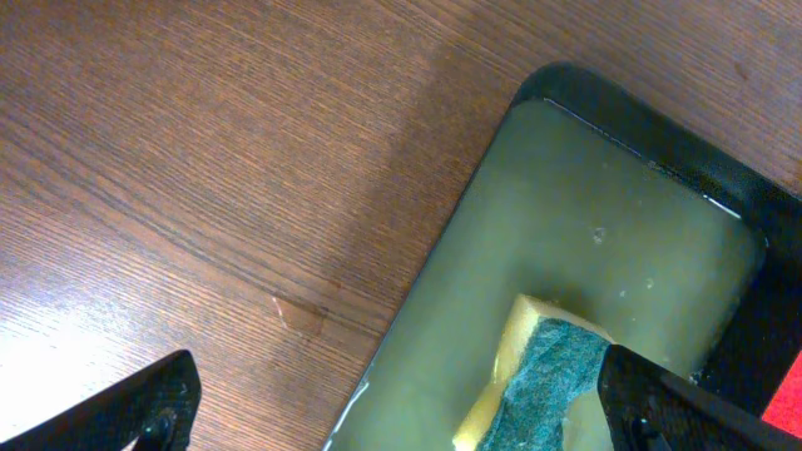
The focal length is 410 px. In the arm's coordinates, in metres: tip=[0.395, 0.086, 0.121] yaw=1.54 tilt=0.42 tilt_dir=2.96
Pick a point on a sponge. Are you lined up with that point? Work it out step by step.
Sponge: pixel (553, 345)
Going straight down, the gripper lands at: (384, 277)
Gap right in the image ≈ 0.084 m
Gap up in the image ≈ -0.029 m
Image right, in the arm's axes = (cos(yaw), sin(yaw)) = (cos(1.54), sin(1.54)) = (0.031, 1.000)
Image up, in the arm's axes = (-sin(yaw), cos(yaw)) = (-1.000, 0.031)
Move = gap right * image right + gap up * image up = 0.084 * (0.031, 1.000) + (-0.029) * (-1.000, 0.031) = (0.032, 0.083) m
Target = tip + move = (0.395, 0.086) + (0.032, 0.083) = (0.427, 0.169) m
Distance to move = sqrt(0.032^2 + 0.083^2) = 0.089 m
Lined up (within 0.02 m)? 0.089 >= 0.02, so no
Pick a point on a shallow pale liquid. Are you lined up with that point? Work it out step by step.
Shallow pale liquid: pixel (578, 231)
Going straight down, the gripper lands at: (384, 277)
Gap right in the image ≈ 0.109 m
Gap up in the image ≈ 0.026 m
Image right, in the arm's axes = (cos(yaw), sin(yaw)) = (cos(1.54), sin(1.54)) = (0.031, 1.000)
Image up, in the arm's axes = (-sin(yaw), cos(yaw)) = (-1.000, 0.031)
Move = gap right * image right + gap up * image up = 0.109 * (0.031, 1.000) + 0.026 * (-1.000, 0.031) = (-0.023, 0.110) m
Target = tip + move = (0.395, 0.086) + (-0.023, 0.110) = (0.372, 0.196) m
Distance to move = sqrt((-0.023)^2 + 0.110^2) = 0.112 m
Lined up (within 0.02 m)? 0.112 >= 0.02, so no
